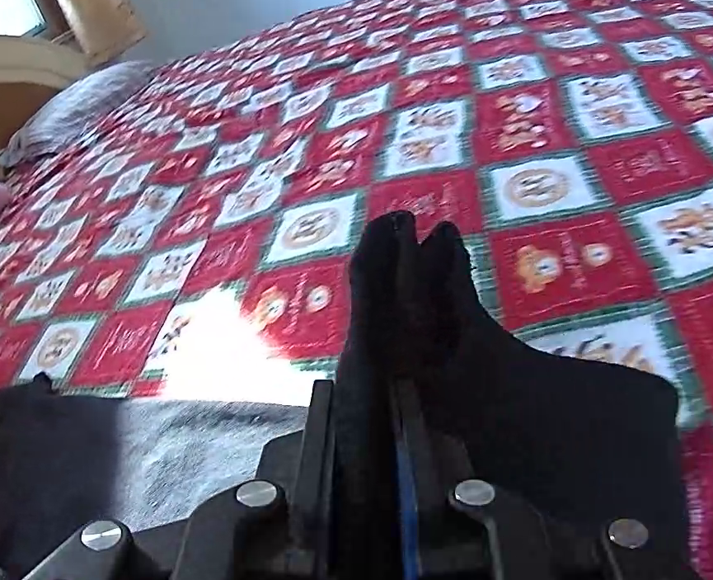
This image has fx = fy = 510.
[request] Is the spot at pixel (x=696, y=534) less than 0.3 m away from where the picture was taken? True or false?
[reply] true
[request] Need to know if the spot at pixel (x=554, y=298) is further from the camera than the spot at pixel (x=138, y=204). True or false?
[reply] false
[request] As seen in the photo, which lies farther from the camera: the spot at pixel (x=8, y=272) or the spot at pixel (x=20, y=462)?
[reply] the spot at pixel (x=8, y=272)
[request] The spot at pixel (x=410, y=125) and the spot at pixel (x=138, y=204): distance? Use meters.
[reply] 0.389 m
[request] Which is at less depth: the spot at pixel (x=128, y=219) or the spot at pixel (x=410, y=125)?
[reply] the spot at pixel (x=410, y=125)
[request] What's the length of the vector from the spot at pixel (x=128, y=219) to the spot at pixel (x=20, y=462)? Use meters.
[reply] 0.371 m
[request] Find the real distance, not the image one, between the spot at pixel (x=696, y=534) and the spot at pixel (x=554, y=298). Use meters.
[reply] 0.168 m
